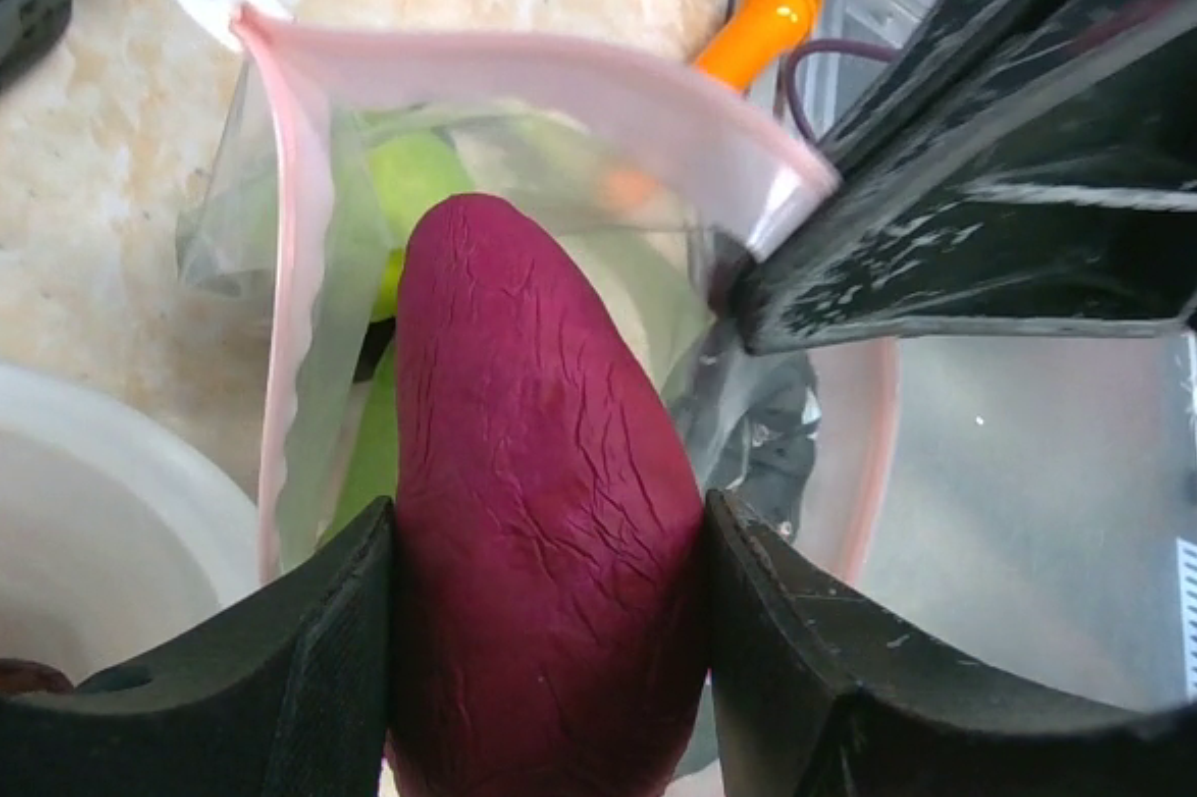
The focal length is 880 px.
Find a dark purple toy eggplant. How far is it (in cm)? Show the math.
Pixel: (527, 339)
Opposite edges: (398, 541), (698, 541)
Apparent span = 698 - 398 = 300 px
Actual span ≈ 4.4 cm
Depth = focal length × actual span / apparent span = 880 × 4.4 / 300 = 12.9 cm
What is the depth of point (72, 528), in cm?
24.3
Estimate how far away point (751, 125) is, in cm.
11.9
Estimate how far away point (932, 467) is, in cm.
55.2
